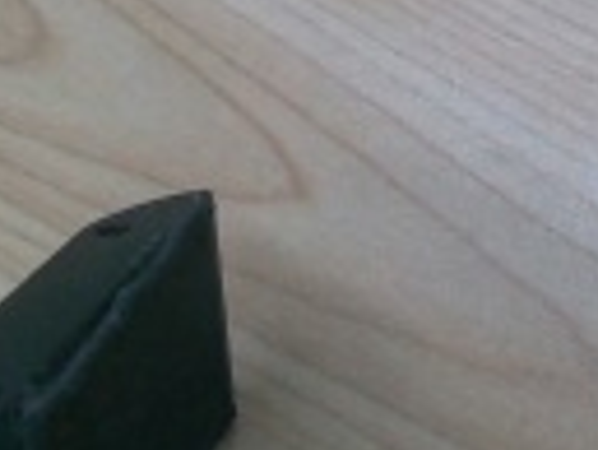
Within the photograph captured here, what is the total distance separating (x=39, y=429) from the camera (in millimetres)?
63

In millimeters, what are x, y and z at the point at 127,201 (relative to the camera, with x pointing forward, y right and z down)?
(123, -19, -3)

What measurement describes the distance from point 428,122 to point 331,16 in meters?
0.02

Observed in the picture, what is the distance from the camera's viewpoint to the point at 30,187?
126mm

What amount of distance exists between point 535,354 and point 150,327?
4.5cm

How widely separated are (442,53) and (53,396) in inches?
2.89

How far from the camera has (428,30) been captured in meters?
0.13

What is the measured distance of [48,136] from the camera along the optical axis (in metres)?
0.13

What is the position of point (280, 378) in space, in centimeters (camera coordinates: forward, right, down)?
(10.9, -0.1, 1.6)

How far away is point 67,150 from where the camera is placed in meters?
0.13

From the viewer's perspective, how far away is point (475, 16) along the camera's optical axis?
0.12m

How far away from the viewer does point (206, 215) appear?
89mm

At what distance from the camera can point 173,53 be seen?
131mm

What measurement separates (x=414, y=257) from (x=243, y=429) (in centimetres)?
2.5

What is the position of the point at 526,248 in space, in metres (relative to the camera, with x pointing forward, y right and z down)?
(0.110, 0.025, 0.003)

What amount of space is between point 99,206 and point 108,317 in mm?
52

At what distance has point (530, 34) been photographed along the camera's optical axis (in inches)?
4.81
